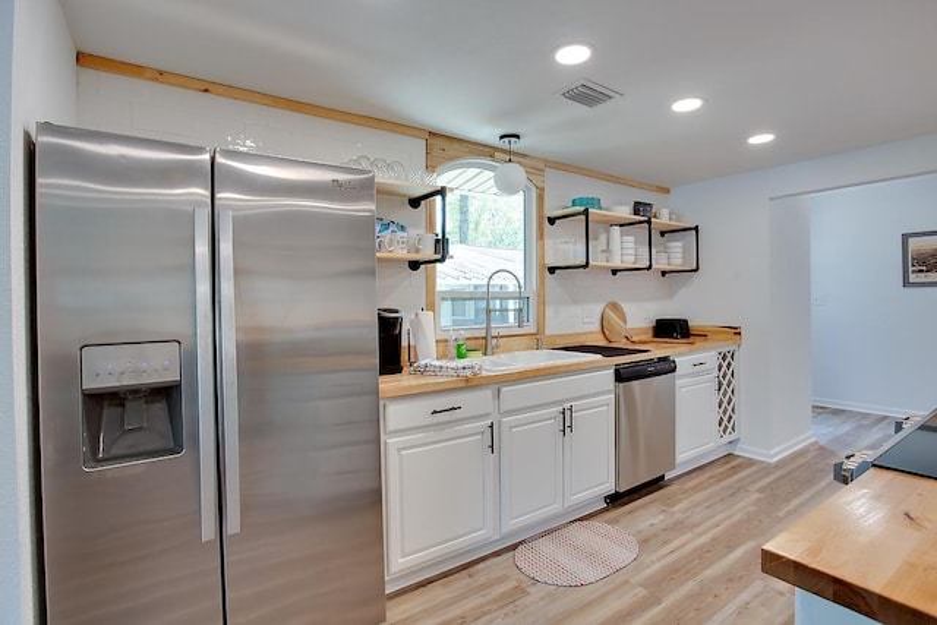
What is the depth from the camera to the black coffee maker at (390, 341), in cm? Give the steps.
Opposite edges: (390, 308), (390, 374)
Real size across the line of sight ~ 32.4 cm
Apparent size = 374 - 308 = 66 px
Focal length ~ 480 px
Distance from the camera = focal length * real size / apparent size = 480 * 32.4 / 66 = 235.6 cm
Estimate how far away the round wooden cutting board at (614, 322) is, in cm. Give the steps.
Opposite edges: (609, 301), (620, 342)
Real size across the line of sight ~ 33.8 cm
Apparent size = sqrt((620 - 609)**2 + (342 - 301)**2) = 42 px
Distance from the camera = focal length * real size / apparent size = 480 * 33.8 / 42 = 386.3 cm
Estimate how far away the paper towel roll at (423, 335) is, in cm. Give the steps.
Opposite edges: (421, 310), (425, 360)
Real size across the line of sight ~ 27.0 cm
Apparent size = sqrt((425 - 421)**2 + (360 - 310)**2) = 50 px
Distance from the camera = focal length * real size / apparent size = 480 * 27.0 / 50 = 259.2 cm
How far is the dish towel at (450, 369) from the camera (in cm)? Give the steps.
Opposite edges: (410, 368), (481, 368)
Real size across the line of sight ~ 34.4 cm
Apparent size = 481 - 410 = 71 px
Distance from the camera = focal length * real size / apparent size = 480 * 34.4 / 71 = 232.6 cm
